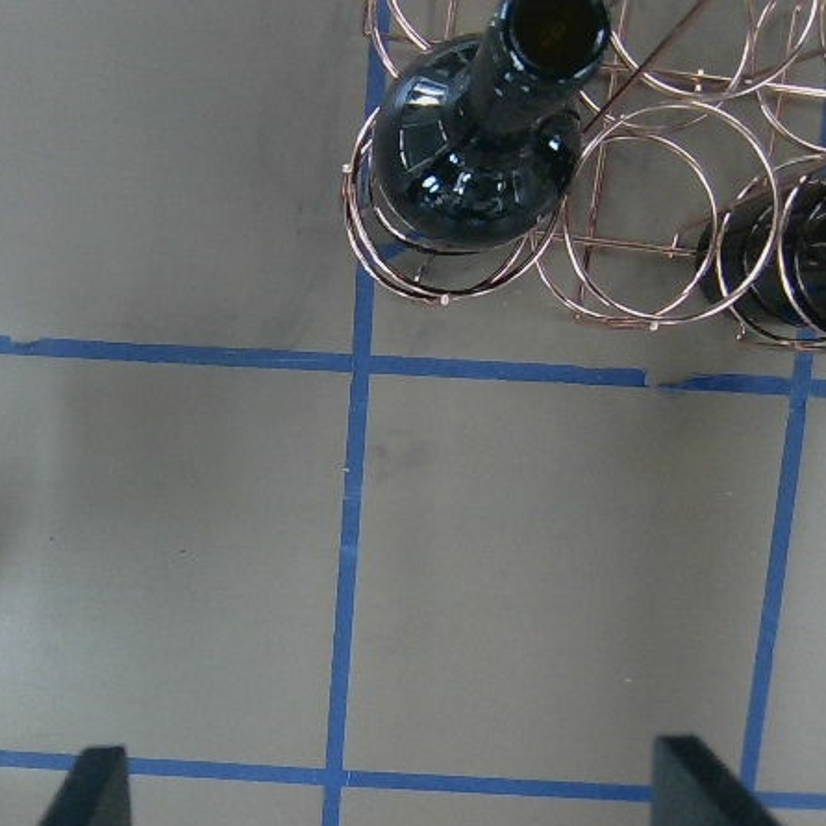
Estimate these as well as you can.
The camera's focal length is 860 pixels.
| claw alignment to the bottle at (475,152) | 0.04 m to the right and 0.14 m up |
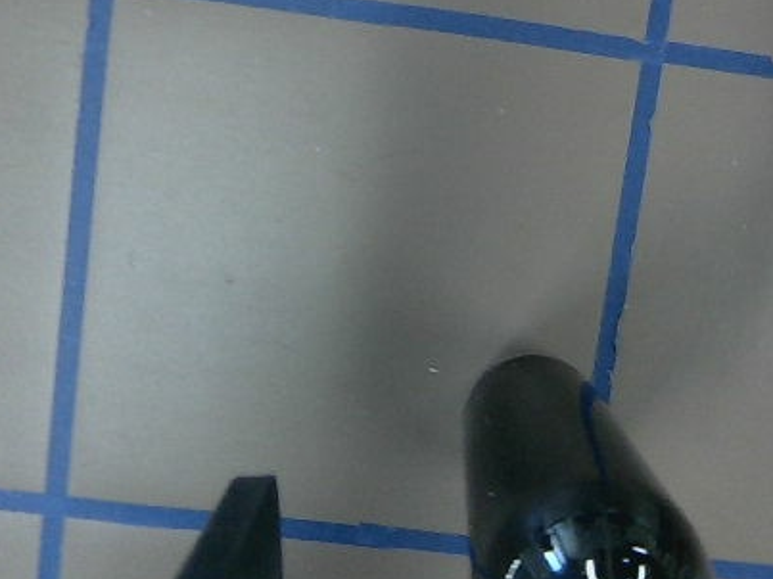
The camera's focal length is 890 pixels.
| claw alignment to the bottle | 0.02 m to the right and 0.05 m down |
